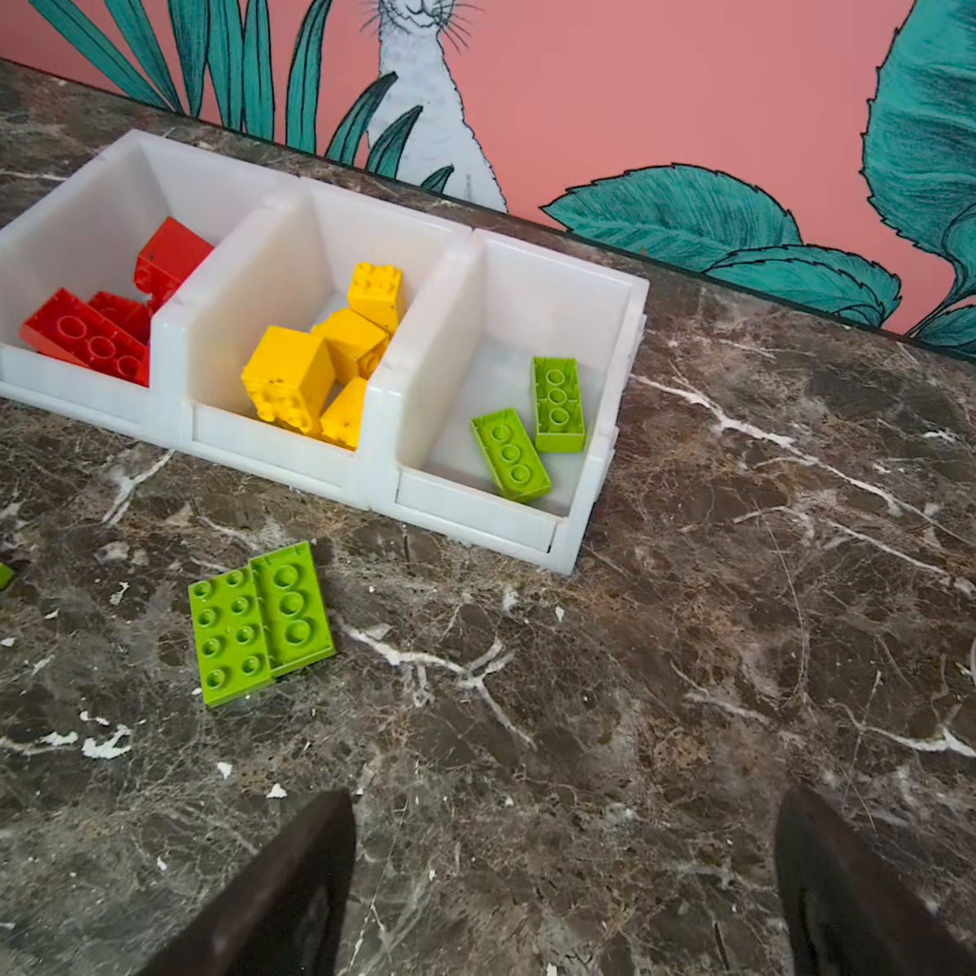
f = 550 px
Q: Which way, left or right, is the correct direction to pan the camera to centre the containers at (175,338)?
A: left
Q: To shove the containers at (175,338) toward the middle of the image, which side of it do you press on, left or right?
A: left
